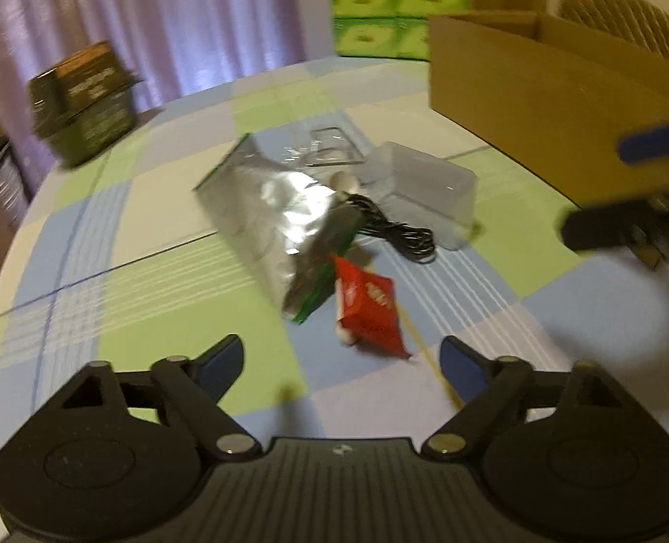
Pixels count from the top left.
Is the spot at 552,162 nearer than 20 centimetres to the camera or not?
no
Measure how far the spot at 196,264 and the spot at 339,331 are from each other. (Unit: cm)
14.1 centimetres
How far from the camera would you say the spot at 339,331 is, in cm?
21.2 centimetres
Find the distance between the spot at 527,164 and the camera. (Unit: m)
0.310 metres
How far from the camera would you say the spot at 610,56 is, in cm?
29.8 centimetres
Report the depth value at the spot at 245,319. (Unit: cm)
23.8 centimetres
